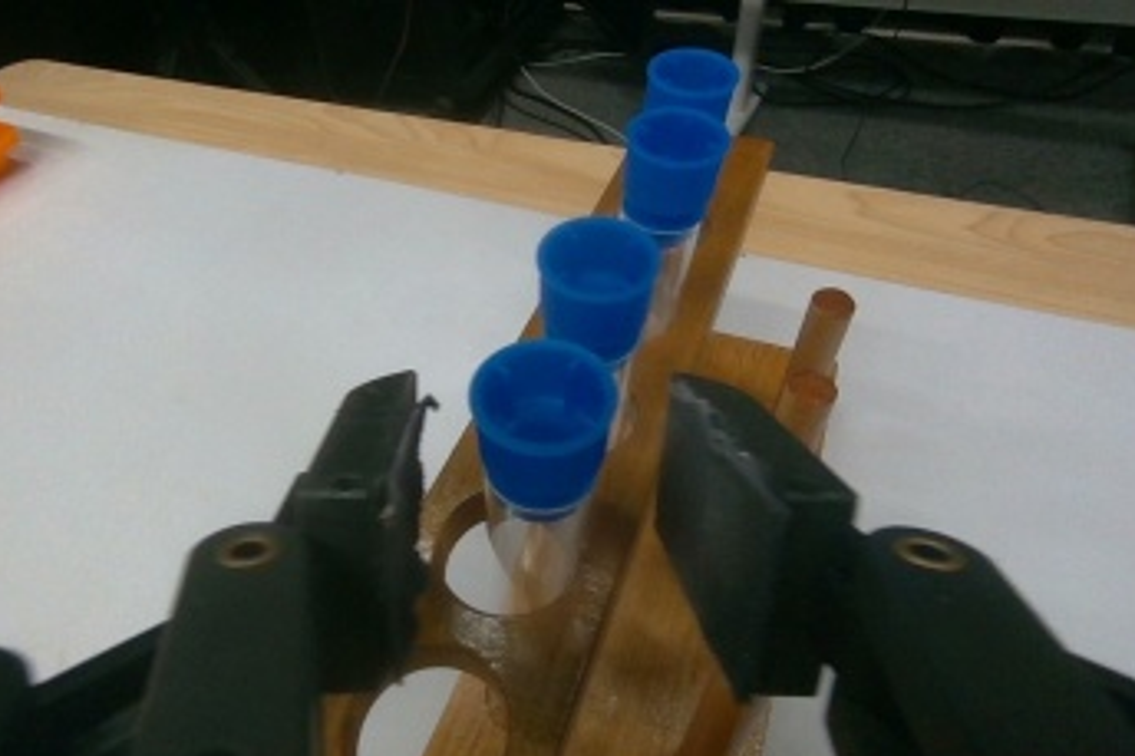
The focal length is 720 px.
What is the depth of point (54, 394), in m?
0.28
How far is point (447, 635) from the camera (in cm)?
8.8
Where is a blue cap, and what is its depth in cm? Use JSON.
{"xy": [602, 255], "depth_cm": 8.4}
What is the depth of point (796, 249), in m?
0.32
